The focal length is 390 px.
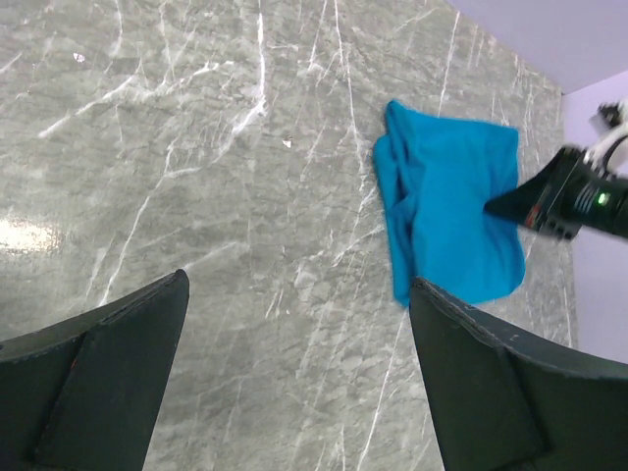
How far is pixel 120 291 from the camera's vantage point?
0.272 metres

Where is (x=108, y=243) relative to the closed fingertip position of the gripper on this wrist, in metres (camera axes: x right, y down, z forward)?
(-0.140, -0.014, 0.123)

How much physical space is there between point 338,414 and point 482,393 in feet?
1.019

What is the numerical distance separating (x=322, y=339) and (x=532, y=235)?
435mm

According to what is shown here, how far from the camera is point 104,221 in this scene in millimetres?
272

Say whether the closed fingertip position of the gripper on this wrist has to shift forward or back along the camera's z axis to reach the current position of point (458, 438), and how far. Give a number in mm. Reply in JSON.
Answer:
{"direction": "back", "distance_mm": 50}

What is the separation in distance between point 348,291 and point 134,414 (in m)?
0.295

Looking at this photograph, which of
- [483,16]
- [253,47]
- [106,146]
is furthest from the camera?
[483,16]

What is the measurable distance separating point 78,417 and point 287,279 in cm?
27.1

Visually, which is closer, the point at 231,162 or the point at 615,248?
the point at 231,162

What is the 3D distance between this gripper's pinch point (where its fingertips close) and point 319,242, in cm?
22.6

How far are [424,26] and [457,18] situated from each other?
8.9cm

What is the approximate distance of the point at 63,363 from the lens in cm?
7.7

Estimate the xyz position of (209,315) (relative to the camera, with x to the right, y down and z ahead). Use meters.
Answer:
(-0.083, 0.062, 0.307)

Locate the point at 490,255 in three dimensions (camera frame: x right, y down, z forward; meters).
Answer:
(0.233, 0.023, 0.502)

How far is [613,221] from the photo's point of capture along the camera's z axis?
370 millimetres

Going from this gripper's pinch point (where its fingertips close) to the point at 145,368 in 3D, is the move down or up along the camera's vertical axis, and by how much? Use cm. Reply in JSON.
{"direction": "down", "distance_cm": 2.1}

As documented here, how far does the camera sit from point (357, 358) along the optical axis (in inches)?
15.18

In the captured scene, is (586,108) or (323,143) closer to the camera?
(323,143)

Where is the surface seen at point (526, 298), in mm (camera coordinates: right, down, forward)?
(326, 93, 581)

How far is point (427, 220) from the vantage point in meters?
0.434

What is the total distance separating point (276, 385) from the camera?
1.091 feet

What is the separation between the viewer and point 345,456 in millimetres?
365

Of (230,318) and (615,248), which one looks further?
(615,248)

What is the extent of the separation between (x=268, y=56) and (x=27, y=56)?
19.3 cm

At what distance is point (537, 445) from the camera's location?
0.066 metres

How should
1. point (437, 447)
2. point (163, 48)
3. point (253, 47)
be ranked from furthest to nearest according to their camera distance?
1. point (437, 447)
2. point (253, 47)
3. point (163, 48)
